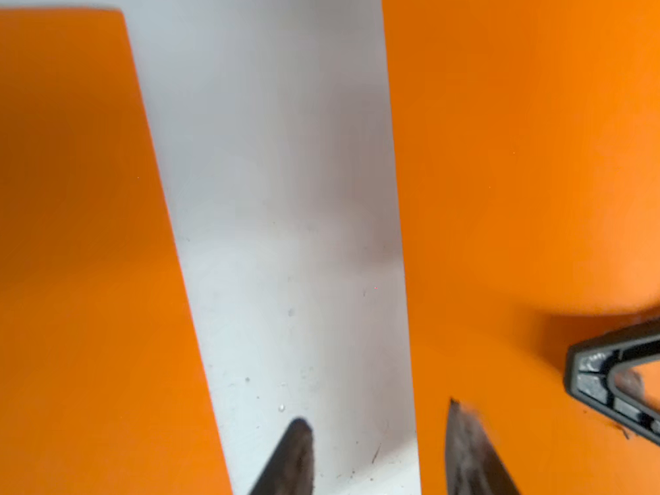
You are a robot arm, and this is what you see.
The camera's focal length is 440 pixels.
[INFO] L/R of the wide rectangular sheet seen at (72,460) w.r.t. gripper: Left
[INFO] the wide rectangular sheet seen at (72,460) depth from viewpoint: 19.5 centimetres
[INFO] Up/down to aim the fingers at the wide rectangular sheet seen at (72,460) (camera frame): Down
